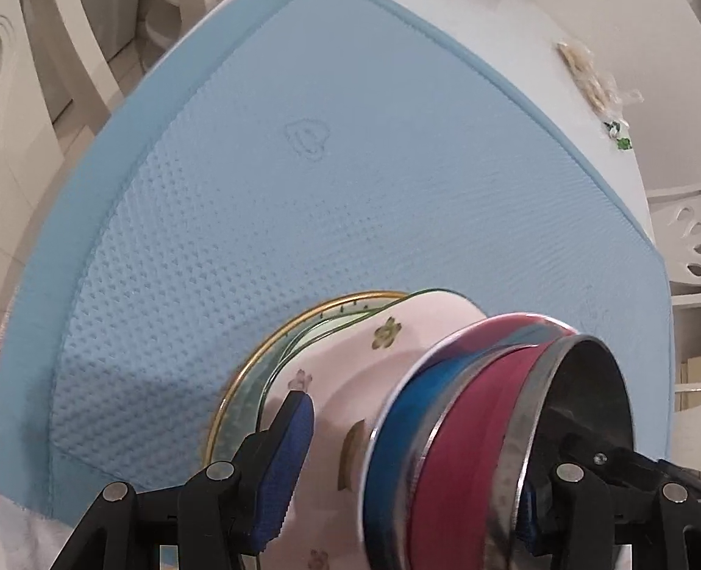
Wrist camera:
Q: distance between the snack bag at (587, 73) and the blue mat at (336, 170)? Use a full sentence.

The estimated distance from the blue mat at (336, 170) to the snack bag at (587, 73) is 26.5 inches.

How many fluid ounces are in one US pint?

There are 16 fluid ounces in one US pint.

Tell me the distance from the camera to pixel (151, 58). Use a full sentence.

The range from the camera to pixel (151, 58) is 34.3 inches.

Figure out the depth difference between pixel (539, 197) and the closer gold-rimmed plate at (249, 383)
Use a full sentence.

The difference in camera distance, pixel (539, 197) minus the gold-rimmed plate at (249, 383), is 7.5 inches.

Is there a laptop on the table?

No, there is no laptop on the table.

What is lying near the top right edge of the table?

It is a clear plastic bag with something pale inside.

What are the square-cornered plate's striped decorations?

It has flowers, not stripes.

